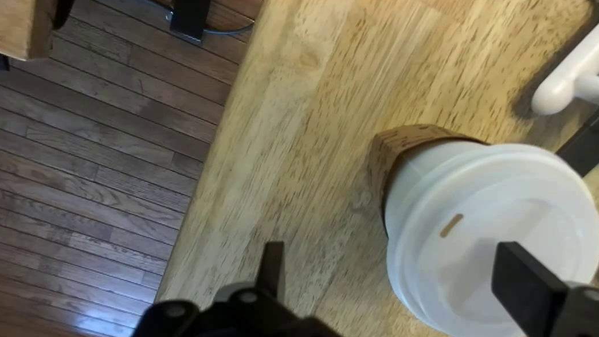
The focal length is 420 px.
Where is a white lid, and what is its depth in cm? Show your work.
Location: (514, 196)
Edges: (409, 308), (576, 173)
Apparent size = sqrt((576 - 409)^2 + (308 - 173)^2) = 215 px
True size: about 8.2 cm
Distance = focal length * true size / apparent size = 420 * 8.2 / 215 = 16.0 cm
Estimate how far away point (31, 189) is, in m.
1.25
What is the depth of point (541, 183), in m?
0.15
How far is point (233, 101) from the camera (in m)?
0.25
